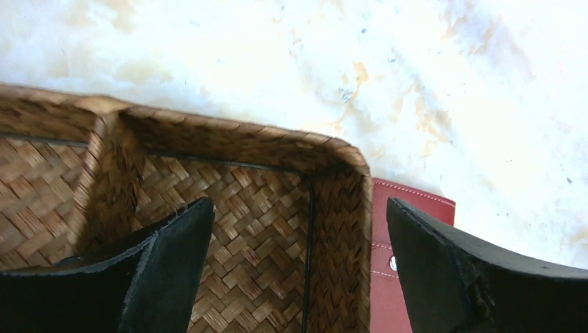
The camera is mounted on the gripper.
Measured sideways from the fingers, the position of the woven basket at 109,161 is 2.9 inches to the left.
